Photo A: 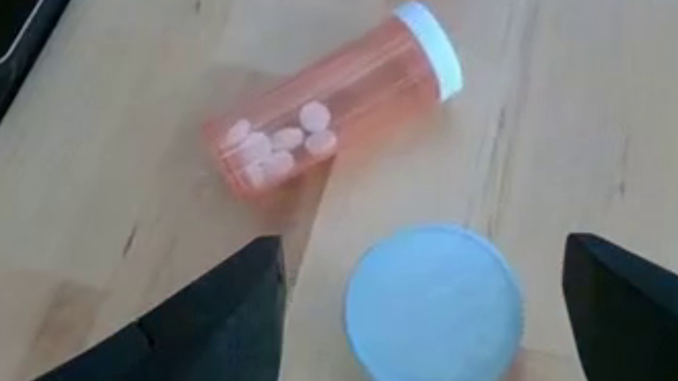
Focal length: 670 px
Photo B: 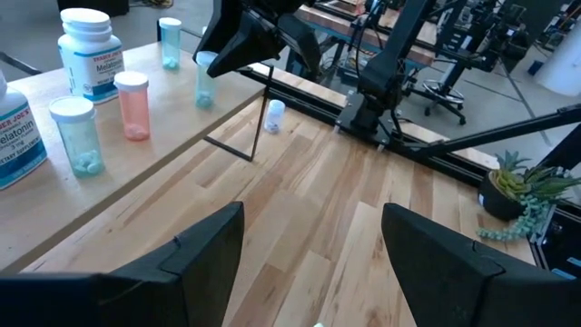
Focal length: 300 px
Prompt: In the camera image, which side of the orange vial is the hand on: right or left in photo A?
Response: Right.

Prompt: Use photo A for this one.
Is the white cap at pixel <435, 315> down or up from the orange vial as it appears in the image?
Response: Down.

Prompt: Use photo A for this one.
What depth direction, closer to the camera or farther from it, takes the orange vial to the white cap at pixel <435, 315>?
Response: Closer.

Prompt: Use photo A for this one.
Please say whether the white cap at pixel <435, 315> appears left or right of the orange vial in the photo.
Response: Right.

